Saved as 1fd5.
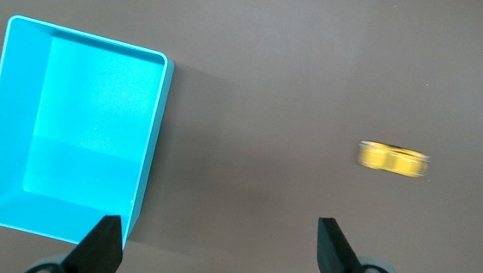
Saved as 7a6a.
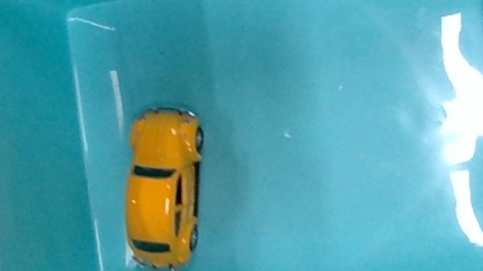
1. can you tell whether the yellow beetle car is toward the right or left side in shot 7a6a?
left
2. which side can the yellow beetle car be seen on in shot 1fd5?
right
